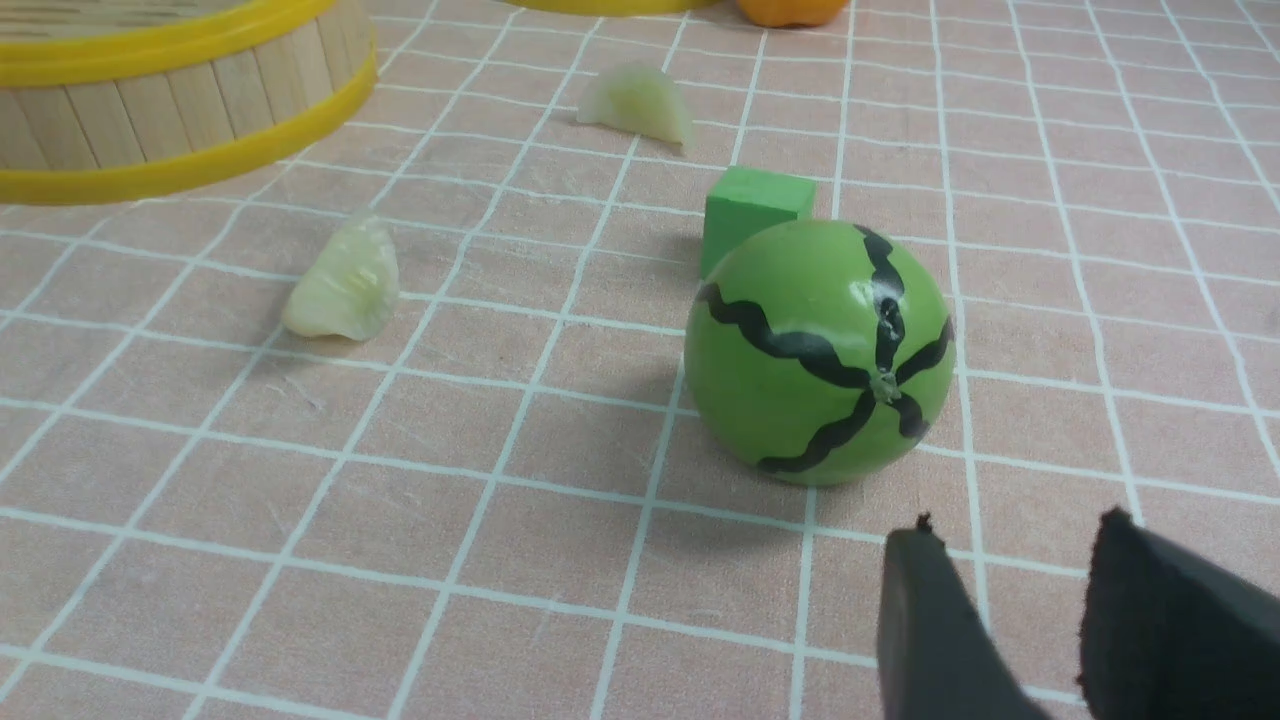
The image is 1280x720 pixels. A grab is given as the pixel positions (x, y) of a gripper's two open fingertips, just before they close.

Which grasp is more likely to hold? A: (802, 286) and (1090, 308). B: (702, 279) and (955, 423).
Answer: B

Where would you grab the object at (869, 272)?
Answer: [[673, 307], [972, 397]]

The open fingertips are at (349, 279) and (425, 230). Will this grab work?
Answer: No

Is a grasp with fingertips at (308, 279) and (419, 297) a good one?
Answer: Yes

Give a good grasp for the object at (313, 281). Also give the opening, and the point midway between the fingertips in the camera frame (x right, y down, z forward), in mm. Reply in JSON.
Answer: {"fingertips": [[286, 368], [403, 237]], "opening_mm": 80, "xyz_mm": [-113, -29, 332]}

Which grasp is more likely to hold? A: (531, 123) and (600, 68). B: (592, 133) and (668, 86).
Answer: B

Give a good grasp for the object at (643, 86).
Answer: [[619, 142], [692, 92]]

